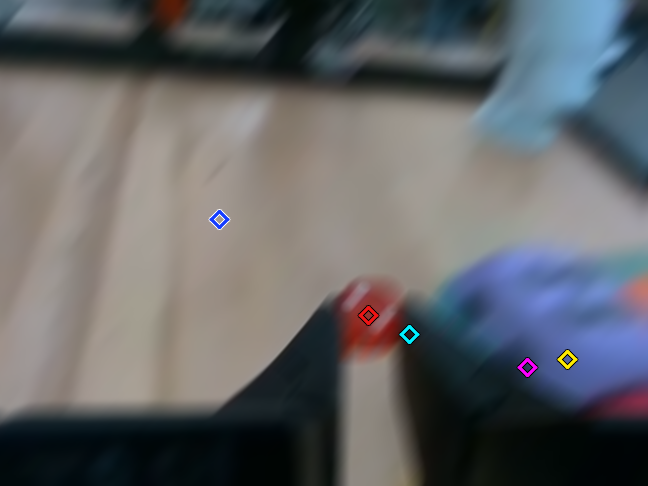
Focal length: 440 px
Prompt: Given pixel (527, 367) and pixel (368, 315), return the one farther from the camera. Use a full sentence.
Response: Of pixel (527, 367) and pixel (368, 315), the one with the larger depth is pixel (527, 367).

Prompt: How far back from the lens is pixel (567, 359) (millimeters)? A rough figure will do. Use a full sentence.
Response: From where the picture was taken, pixel (567, 359) is about 177 mm away.

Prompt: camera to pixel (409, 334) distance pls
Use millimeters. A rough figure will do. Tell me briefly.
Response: Pixel (409, 334) sits 85 mm from the camera.

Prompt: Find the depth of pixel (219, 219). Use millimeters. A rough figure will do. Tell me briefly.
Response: Judging by eye, pixel (219, 219) is 336 mm from the camera.

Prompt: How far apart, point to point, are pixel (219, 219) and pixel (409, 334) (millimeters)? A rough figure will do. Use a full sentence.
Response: The actual distance between pixel (219, 219) and pixel (409, 334) is close to 272 mm.

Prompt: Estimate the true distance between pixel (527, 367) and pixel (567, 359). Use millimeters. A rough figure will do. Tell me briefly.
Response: Between pixel (527, 367) and pixel (567, 359), the distance is 16 mm.

